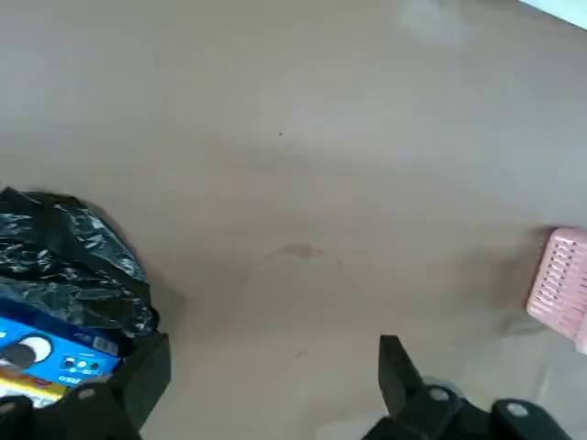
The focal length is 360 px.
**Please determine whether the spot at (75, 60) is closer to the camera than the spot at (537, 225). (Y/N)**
Y

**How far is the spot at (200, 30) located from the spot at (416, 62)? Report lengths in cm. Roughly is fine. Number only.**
35

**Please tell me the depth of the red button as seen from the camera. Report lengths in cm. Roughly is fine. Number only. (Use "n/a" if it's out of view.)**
n/a

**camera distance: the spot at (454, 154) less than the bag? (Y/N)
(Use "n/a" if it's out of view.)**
N

